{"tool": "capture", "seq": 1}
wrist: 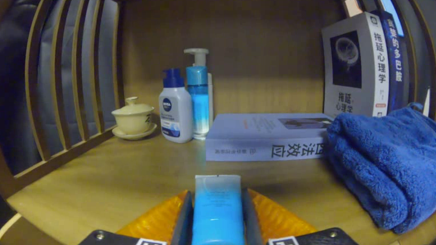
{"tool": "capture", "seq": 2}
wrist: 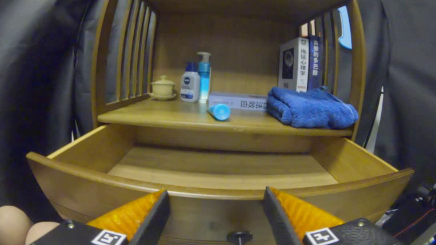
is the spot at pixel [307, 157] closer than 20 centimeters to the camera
no

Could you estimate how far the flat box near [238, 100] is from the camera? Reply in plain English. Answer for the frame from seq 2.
50.3 centimeters.

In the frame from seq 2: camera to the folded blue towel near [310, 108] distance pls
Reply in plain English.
32.0 centimeters or so.

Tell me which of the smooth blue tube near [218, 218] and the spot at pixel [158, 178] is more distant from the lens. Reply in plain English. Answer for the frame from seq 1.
I think the spot at pixel [158, 178].

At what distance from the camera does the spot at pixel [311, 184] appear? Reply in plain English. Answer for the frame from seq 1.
Estimated at 17.1 centimeters.

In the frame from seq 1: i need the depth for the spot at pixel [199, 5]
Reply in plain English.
Somewhere near 33.6 centimeters.

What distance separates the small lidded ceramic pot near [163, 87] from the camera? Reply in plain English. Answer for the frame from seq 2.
Close to 55.6 centimeters.

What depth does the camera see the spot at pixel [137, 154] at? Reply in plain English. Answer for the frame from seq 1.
Estimated at 26.1 centimeters.

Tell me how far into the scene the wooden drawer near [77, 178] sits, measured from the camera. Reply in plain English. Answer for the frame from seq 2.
Roughly 14.1 centimeters from the viewpoint.

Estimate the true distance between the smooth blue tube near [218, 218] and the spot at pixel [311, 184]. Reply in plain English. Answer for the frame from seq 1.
approx 12.1 centimeters

